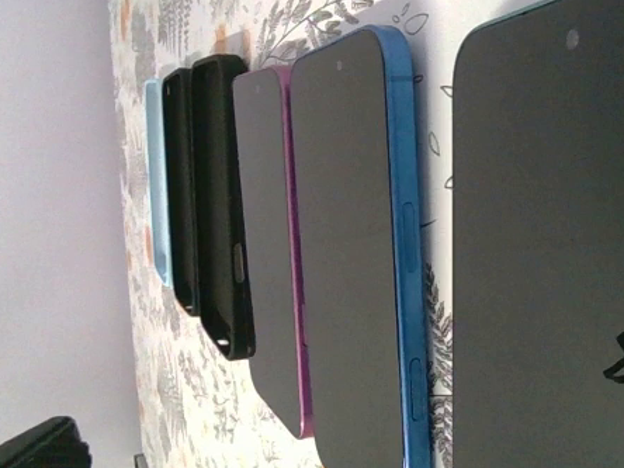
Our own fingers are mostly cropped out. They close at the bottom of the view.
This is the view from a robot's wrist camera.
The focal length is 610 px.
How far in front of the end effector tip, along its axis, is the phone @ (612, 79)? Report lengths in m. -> 0.023 m
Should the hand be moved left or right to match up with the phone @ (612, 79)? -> Right
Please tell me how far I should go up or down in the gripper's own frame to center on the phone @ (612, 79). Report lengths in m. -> Up 0.054 m
